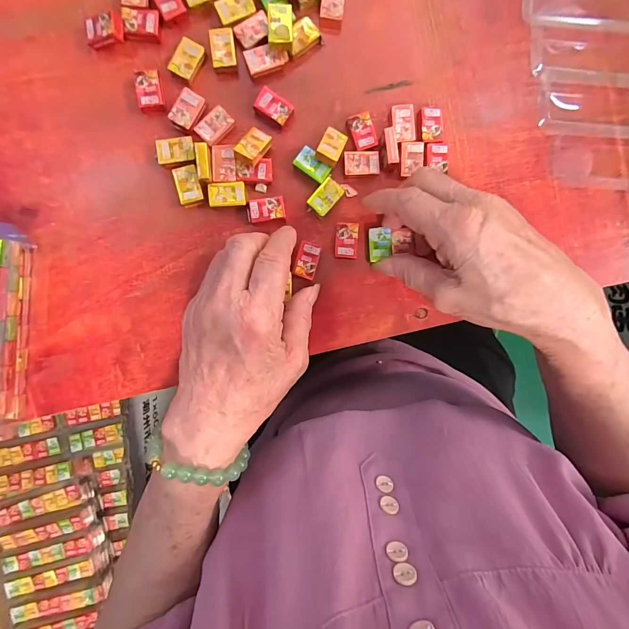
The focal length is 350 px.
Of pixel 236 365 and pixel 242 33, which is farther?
pixel 242 33

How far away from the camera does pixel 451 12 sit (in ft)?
0.849

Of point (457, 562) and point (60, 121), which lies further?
point (60, 121)

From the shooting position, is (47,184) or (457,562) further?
(47,184)

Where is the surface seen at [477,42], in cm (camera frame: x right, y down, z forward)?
(12.2, -20.4, 25.9)

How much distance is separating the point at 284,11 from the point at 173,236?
171 mm

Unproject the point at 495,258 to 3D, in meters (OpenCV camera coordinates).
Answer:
(0.099, -0.031, 0.189)

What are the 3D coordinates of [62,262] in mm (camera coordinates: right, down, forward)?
(-181, -37, 249)

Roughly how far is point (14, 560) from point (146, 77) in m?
0.699

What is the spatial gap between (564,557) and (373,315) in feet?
0.575

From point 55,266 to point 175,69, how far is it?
0.538ft

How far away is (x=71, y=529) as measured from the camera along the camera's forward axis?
53.0 centimetres

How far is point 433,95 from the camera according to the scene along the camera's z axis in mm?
259

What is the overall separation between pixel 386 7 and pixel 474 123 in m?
0.106

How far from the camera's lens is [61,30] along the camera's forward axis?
0.244 m

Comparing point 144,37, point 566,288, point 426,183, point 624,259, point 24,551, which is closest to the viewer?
point 566,288

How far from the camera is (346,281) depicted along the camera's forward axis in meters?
0.262

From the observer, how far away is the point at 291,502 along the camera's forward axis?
0.234m

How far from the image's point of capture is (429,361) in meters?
0.384

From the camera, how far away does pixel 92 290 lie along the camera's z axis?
0.250 meters

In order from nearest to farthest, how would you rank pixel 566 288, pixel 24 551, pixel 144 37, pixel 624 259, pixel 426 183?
pixel 566 288 < pixel 426 183 < pixel 144 37 < pixel 624 259 < pixel 24 551

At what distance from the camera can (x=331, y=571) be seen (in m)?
0.191

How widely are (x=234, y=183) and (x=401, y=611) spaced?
0.274m
